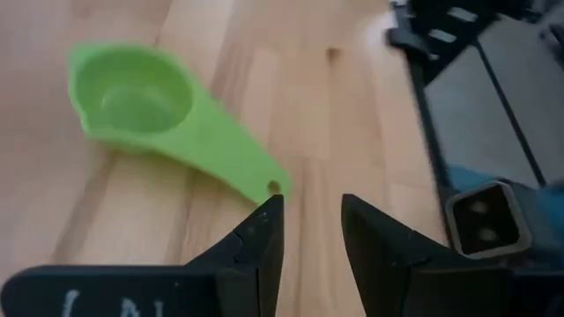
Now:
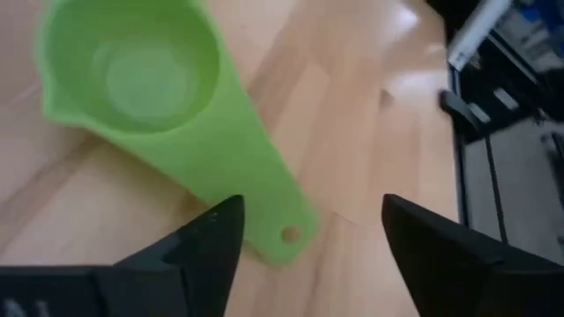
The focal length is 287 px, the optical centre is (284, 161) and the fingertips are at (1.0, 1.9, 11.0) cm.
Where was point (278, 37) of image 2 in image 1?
[225, 38]
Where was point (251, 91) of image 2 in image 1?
[214, 89]
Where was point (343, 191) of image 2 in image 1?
[310, 139]
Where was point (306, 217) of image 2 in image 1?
[281, 173]
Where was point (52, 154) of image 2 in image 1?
[91, 170]
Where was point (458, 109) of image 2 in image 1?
[408, 42]
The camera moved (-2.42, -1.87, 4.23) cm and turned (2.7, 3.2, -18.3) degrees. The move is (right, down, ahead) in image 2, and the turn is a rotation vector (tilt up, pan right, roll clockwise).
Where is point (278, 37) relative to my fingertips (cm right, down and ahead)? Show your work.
In image 1: (225, 38)
Lens distortion: small
Without the rotation = (225, 38) rotated by (-2.7, -3.2, 18.3) degrees = (249, 38)
Parallax in x = 249 - 278 = -29 px
Pixels from centre = 249 - 284 = -35 px
Depth = (focal length · move right - pixels from centre · move ahead) / parallax = (287 · (-2.42) - (-35) · 4.23) / (-29) = (-694.54 - (-148.05)) / (-29) = -546.49 / (-29) = 18.8 cm
Right of the camera = (x - centre x) · depth / focal length = (278 - 284) · 18.8 / 287 = -0.4 cm
Down from the camera = (y - centre y) · depth / focal length = (37 - 161) · 18.8 / 287 = -8.1 cm
Offset = (right, down, depth) - fingertips = (-0.4, -8.1, 18.8) - (1.0, 1.9, 11.0) = (-1.4, -10.0, 7.8) cm
Between the fingers? no
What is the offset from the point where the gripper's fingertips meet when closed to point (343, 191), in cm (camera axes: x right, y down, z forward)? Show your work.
In image 1: (310, 139)
Lens distortion: small
Without the rotation = (310, 139) rotated by (-2.7, -3.2, 18.3) degrees = (298, 159)
Parallax in x = 298 - 343 = -45 px
Pixels from centre = 298 - 284 = 14 px
Depth = (focal length · move right - pixels from centre · move ahead) / parallax = (287 · (-2.42) - 14 · 4.23) / (-45) = (-694.54 - 59.22) / (-45) = -753.76 / (-45) = 16.8 cm
Right of the camera = (x - centre x) · depth / focal length = (343 - 284) · 16.8 / 287 = 3.5 cm
Down from the camera = (y - centre y) · depth / focal length = (191 - 161) · 16.8 / 287 = 1.8 cm
Offset = (right, down, depth) - fingertips = (3.5, 1.8, 16.8) - (1.0, 1.9, 11.0) = (2.5, -0.1, 5.8) cm
Between the fingers? no
